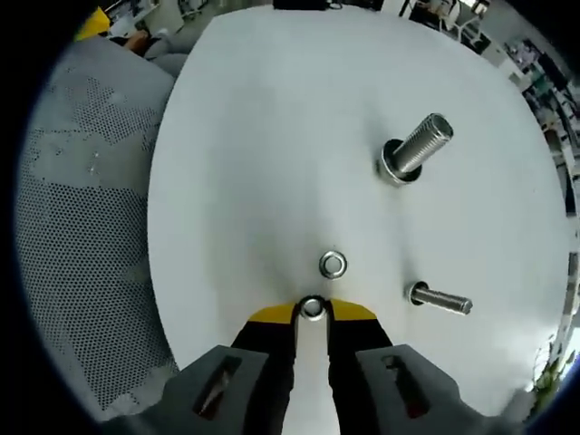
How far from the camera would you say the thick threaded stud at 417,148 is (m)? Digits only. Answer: 0.100
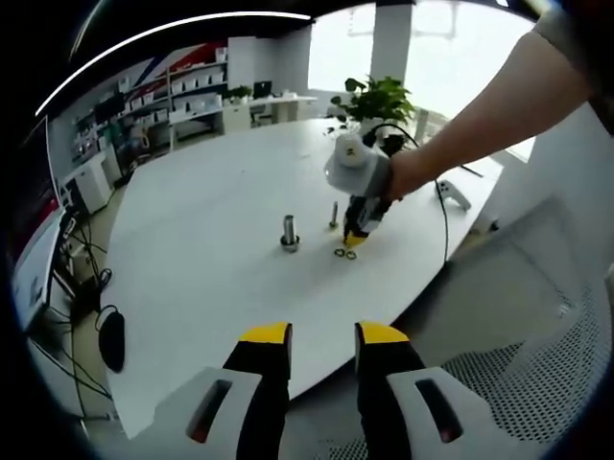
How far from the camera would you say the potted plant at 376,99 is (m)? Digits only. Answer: 0.795
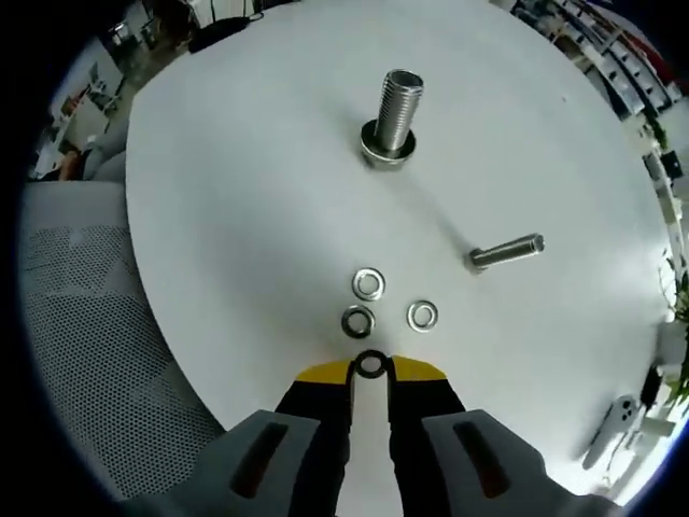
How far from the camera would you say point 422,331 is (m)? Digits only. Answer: 0.128
